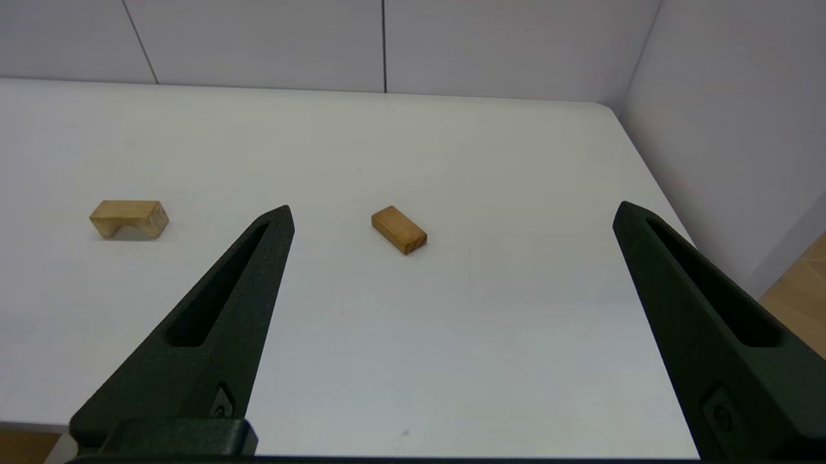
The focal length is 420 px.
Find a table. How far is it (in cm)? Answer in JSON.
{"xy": [516, 161], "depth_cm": 56.6}
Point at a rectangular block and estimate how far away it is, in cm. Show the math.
Location: (399, 229)
Opposite edges: (379, 211), (419, 248)
Size in the image = √((419 − 379)² + (248 − 211)²) = 54 px
Actual size ≈ 5.9 cm
Depth = focal length × actual size / size in the image = 420 × 5.9 / 54 = 45.9 cm
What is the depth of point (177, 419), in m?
0.061
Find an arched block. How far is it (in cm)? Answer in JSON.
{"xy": [128, 219], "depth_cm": 41.3}
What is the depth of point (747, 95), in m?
0.423
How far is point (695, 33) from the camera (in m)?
0.515
